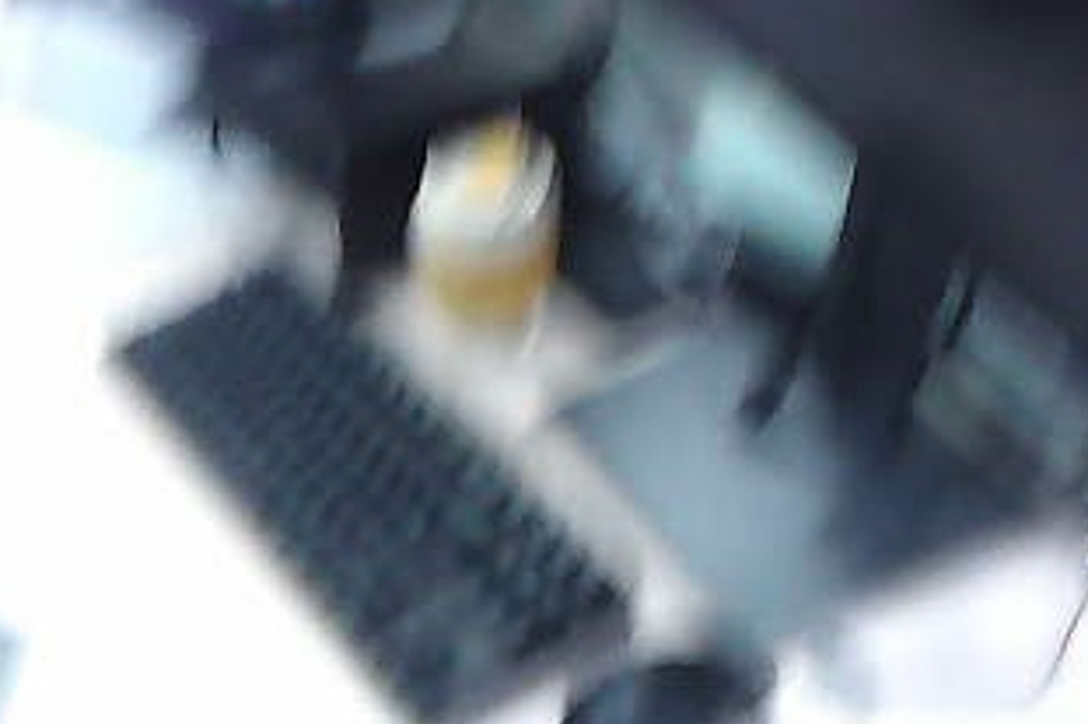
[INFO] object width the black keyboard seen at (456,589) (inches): 4.9
